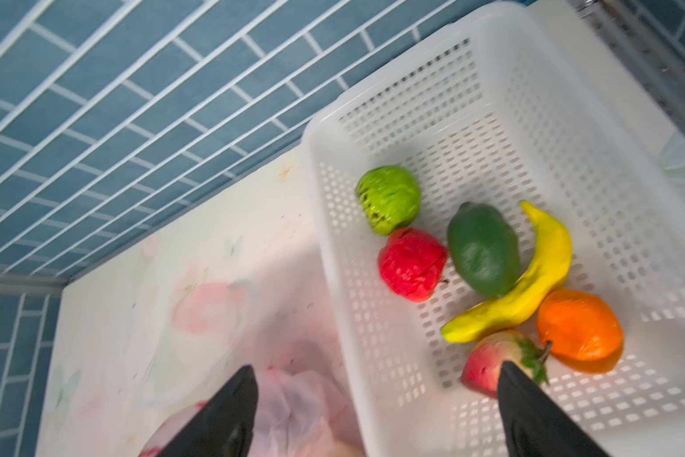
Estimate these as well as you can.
Prompt: How wide is the red fruit at (413, 255) from the gripper's point of view, in cm? Reply in plain English.
Response: The estimated width of the red fruit at (413, 255) is 6.2 centimeters.

Prompt: Distance, the green fruit at (386, 189) to the orange at (578, 322), in cm? Reply in plain English.
Response: Between the green fruit at (386, 189) and the orange at (578, 322), the distance is 20.0 centimeters.

Prompt: Identify the one closer to the camera: the green fruit at (386, 189) or the orange at (578, 322). Reply in plain English.
Response: Of the two, the green fruit at (386, 189) and the orange at (578, 322), the one nearest the camera is the orange.

